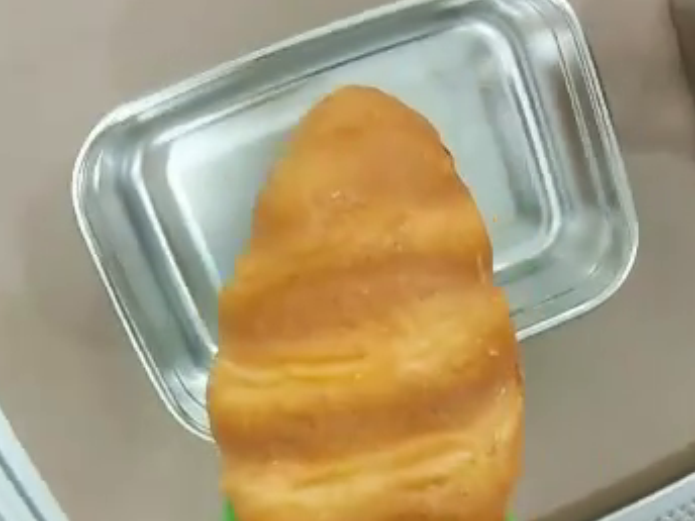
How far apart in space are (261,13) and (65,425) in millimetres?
199

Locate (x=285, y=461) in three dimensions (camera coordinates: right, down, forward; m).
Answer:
(-0.009, 0.030, 0.108)

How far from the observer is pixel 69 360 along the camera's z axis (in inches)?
12.02

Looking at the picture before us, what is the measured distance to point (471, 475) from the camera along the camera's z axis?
0.106m

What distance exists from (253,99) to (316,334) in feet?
0.604

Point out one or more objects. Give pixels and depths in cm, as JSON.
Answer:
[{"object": "container", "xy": [172, 184], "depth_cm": 28.2}, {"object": "bread", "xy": [364, 410], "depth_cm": 10.6}]

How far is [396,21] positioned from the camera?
0.249m

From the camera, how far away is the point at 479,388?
0.109 meters

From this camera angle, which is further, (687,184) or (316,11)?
(687,184)

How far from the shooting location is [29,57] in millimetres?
275

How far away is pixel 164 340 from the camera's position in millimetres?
261

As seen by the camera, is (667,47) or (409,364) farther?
(667,47)

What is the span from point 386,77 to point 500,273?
93mm

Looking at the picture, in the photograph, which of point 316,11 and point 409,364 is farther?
point 316,11

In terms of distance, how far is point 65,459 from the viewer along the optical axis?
31.5cm

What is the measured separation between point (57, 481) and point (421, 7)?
0.260 m

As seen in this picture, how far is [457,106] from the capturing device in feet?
0.958

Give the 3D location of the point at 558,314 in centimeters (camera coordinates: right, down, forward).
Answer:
(7.8, 1.9, 26.3)
